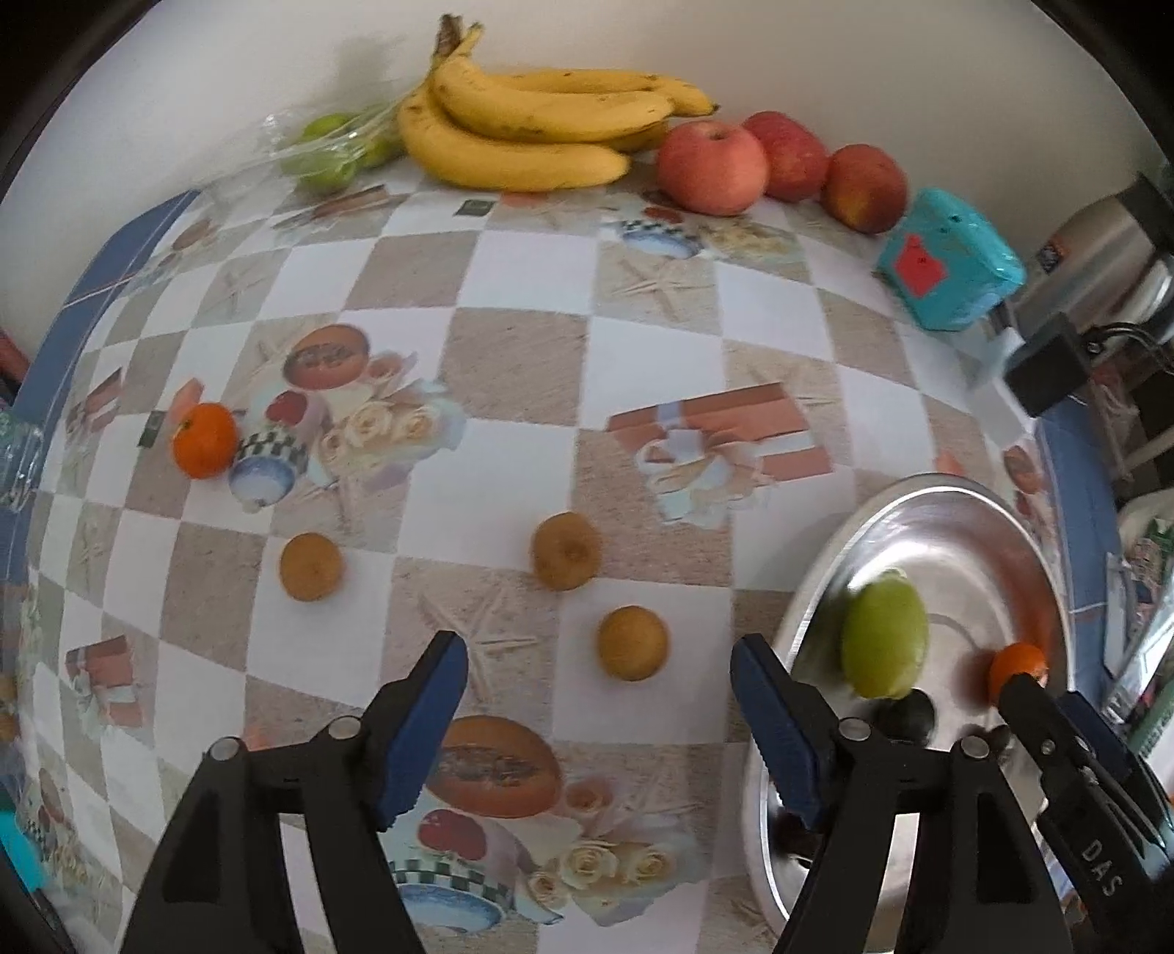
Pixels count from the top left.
**is the brown fruit seen at (633,643) thinner than 4 centimetres across**
Yes.

**How far back from the lens is the brown fruit seen at (633,643)? Write numbers in words.**
Fourteen centimetres.

